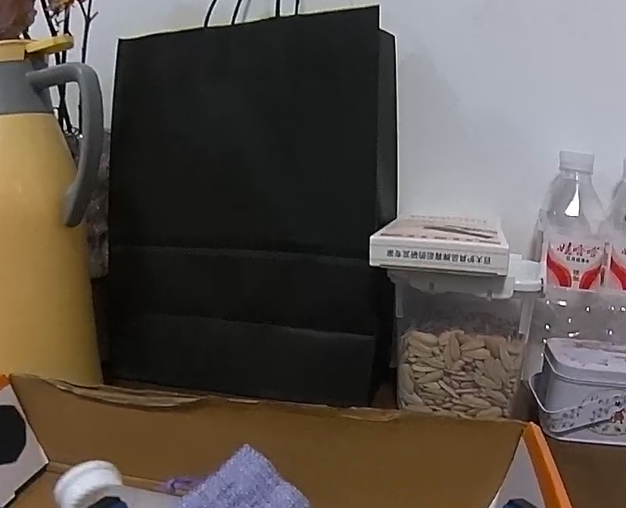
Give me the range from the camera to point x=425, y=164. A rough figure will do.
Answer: 53 centimetres.
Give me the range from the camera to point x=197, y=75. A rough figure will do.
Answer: 47 centimetres.
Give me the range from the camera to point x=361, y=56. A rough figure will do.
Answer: 41 centimetres.
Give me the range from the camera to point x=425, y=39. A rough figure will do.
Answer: 51 centimetres.
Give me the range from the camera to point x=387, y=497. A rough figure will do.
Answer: 29 centimetres.
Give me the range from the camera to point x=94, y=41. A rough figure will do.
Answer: 60 centimetres.
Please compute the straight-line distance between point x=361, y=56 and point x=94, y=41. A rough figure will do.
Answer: 36 centimetres.
